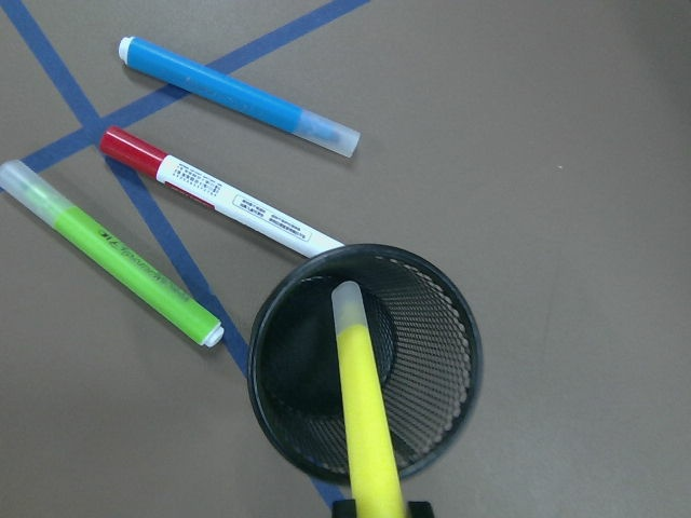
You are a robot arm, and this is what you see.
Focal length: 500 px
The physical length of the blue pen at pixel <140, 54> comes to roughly 0.132 m.
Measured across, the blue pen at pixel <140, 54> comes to 0.015 m.
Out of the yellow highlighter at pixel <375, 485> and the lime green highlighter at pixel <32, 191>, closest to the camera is the yellow highlighter.
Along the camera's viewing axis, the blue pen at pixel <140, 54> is 0.258 m out.
